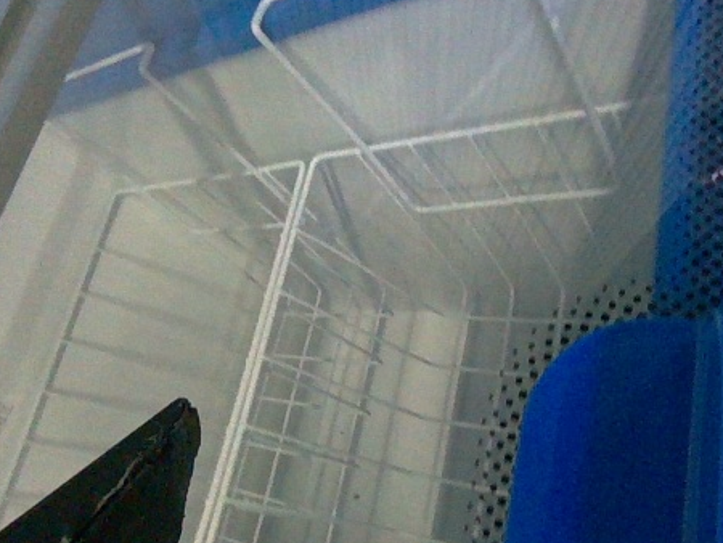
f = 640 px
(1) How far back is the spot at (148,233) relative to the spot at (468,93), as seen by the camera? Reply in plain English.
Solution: Seen from the camera, the spot at (148,233) lies further off than the spot at (468,93) by about 0.208 m.
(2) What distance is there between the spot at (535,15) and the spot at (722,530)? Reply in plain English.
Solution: The spot at (535,15) and the spot at (722,530) are 0.236 m apart.
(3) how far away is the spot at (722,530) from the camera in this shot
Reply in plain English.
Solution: The picture puts the spot at (722,530) at a depth of 0.081 m.
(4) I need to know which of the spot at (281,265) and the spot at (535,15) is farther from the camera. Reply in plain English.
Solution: Of the pair the spot at (281,265) and the spot at (535,15), the one farther out is the spot at (281,265).
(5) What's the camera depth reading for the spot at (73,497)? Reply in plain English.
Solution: As far as I can tell, the spot at (73,497) is 0.077 m from the camera.
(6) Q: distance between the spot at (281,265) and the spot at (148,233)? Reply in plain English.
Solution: Going straight from the spot at (281,265) to the spot at (148,233) covers 0.238 m.
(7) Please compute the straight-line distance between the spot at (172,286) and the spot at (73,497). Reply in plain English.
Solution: Between the spot at (172,286) and the spot at (73,497), the distance is 0.493 m.
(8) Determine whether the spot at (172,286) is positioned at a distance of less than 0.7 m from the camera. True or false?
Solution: true
